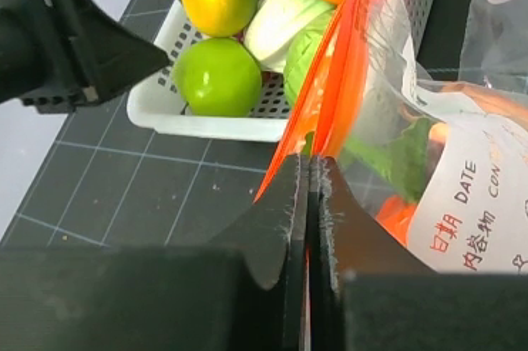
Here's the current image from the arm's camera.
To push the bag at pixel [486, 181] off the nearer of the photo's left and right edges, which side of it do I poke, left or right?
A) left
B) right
A) left
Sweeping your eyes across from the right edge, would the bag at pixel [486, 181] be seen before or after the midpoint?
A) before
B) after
A) before
